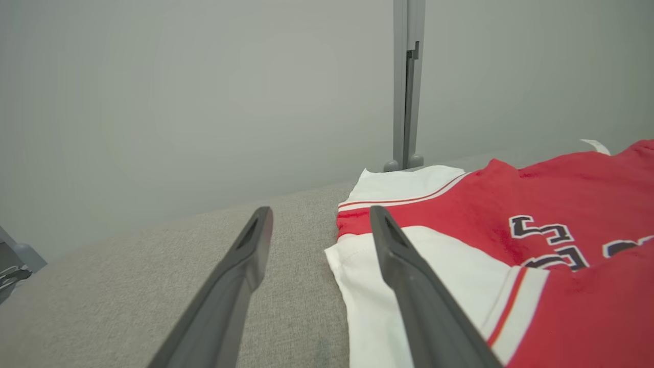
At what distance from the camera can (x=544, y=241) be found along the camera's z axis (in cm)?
17.6

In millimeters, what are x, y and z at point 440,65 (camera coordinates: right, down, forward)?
(251, -287, 546)

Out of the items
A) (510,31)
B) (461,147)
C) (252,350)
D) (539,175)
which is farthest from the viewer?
(461,147)

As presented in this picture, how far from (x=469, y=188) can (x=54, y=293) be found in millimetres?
447

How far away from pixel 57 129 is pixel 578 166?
843 millimetres

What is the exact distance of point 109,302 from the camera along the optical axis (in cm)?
22.1

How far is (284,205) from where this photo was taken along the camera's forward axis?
323 millimetres

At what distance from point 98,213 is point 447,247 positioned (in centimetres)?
73.4

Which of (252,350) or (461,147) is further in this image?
(461,147)

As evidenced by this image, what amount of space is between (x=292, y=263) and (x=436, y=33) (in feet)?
1.825

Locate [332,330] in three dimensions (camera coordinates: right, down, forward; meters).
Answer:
(0.004, 0.091, 0.167)

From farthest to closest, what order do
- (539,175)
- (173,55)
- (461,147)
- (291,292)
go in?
(461,147) → (173,55) → (539,175) → (291,292)

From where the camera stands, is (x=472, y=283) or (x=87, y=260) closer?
(x=472, y=283)

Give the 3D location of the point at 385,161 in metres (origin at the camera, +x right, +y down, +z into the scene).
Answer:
(0.149, -0.084, 0.636)

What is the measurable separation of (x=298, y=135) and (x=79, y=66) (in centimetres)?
41.8

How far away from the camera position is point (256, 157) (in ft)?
1.871

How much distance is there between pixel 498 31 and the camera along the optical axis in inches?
20.50

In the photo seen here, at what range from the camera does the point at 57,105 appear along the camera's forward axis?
1.464 ft

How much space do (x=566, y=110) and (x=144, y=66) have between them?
99.2 cm

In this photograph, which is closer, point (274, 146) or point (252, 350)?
point (252, 350)

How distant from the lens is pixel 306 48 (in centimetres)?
48.1

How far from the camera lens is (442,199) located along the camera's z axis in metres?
0.257

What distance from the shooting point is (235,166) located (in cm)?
57.1
